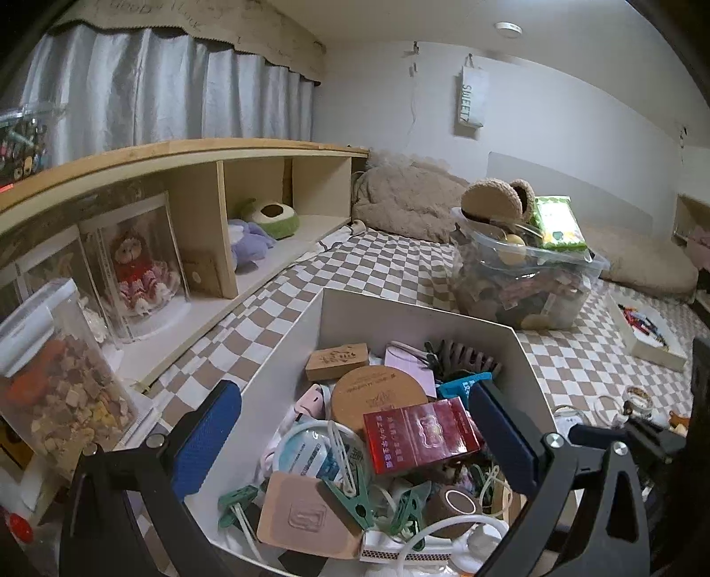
<question>depth from camera for the spot at pixel (387, 405)</question>
<answer>25.3 cm</answer>
<question>Tell me the distance from the camera to the spot at pixel (562, 341).</question>
<answer>48.4 cm</answer>
<question>Give me the direct distance from the spot at pixel (387, 405) to the spot at pixel (321, 403).</question>
<answer>7.4 cm</answer>
<question>What's the length of the vector from the spot at pixel (345, 484) to the spot at pixel (166, 348)?</question>
<answer>33.0 cm</answer>
<question>Which of the spot at pixel (345, 484) or the spot at pixel (382, 128) is the shorter distance from the camera?</question>
<answer>The spot at pixel (345, 484)</answer>
<question>Estimate the distance from the camera to the spot at pixel (321, 403).</question>
<answer>28.1 cm</answer>
<question>The spot at pixel (295, 302) vs the spot at pixel (166, 348): is the first one farther from the camera?</question>
<answer>Yes</answer>
